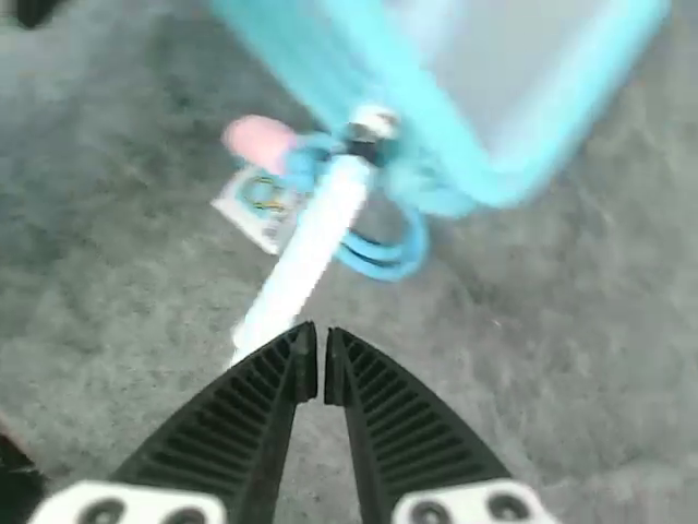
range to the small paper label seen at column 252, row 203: 20cm
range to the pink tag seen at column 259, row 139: 18cm
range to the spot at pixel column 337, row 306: 21cm
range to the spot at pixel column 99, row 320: 20cm
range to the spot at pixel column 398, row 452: 9cm
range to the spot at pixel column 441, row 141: 11cm
